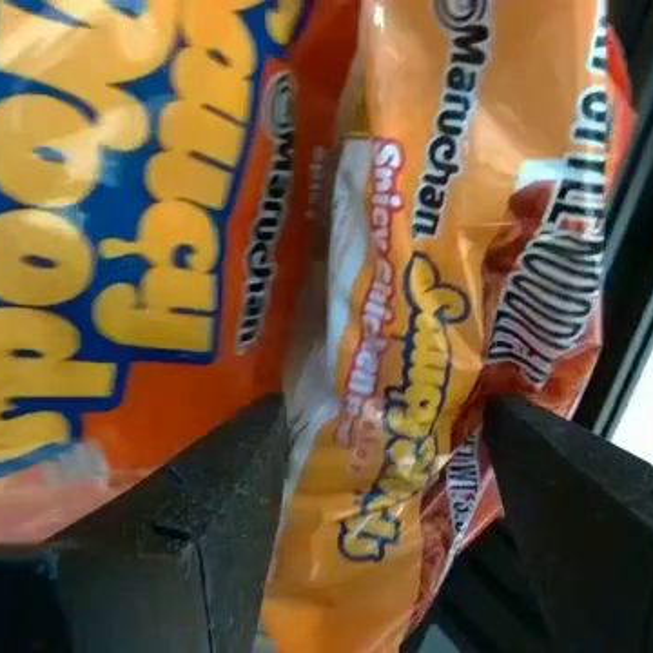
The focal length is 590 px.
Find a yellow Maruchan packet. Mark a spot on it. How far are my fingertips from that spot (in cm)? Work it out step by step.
Where the fingertips would meet: at (404, 428), depth ≈ 10.9 cm
Yellow Maruchan packet: at (487, 136), depth ≈ 9.2 cm
Ahead = object depth - fingertip depth = 9.2 - 10.9 = -1.7 cm
Right of the fingertips ≈ 1.1 cm
Down from the fingertips ≈ -4.8 cm
Total distance = √(ahead² + right² + down²) = √((-1.7)² + 1.1² + (-4.8)²) = 5.2 cm
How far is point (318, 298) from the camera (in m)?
0.12
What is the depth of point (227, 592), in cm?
7.0
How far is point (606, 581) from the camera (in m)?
0.07
